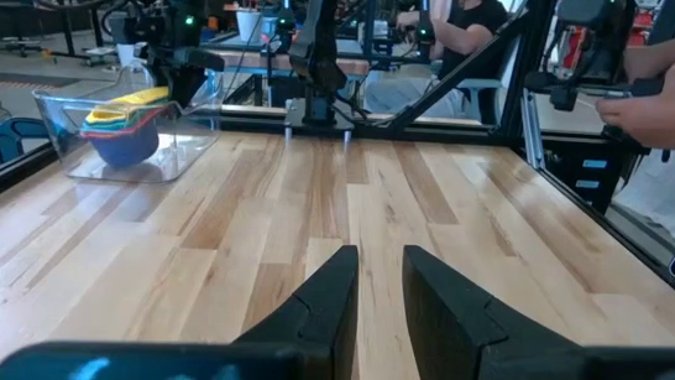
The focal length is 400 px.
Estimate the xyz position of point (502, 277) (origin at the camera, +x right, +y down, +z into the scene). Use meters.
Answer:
(0.161, 0.086, 0.384)

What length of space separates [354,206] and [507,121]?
0.412 meters

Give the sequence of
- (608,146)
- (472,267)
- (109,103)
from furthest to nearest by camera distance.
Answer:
(608,146) > (109,103) > (472,267)

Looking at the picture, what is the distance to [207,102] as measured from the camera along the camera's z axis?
0.638 meters

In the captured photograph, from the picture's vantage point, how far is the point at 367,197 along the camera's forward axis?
528mm

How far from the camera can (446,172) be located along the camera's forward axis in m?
0.622

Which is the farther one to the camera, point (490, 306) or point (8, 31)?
point (8, 31)

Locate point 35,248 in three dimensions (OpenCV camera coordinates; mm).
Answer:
(-287, 55, 384)

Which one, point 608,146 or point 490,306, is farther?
point 608,146

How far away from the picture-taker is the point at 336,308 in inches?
2.72

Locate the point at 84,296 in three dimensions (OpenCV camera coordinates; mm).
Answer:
(-206, 87, 329)

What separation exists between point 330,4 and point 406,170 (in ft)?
0.972

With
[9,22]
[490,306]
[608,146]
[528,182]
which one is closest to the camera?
[490,306]

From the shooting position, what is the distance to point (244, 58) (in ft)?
5.666

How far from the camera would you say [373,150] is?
2.273ft

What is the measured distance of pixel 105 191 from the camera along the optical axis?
0.497 metres

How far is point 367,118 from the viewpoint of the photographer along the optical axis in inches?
30.73

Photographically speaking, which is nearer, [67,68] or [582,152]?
[582,152]

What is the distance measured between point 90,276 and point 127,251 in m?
0.042

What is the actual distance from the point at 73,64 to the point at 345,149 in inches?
190.52

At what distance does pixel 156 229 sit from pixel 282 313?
15.82 inches

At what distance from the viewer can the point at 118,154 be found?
50.3 centimetres

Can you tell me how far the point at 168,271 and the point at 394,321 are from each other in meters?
0.206
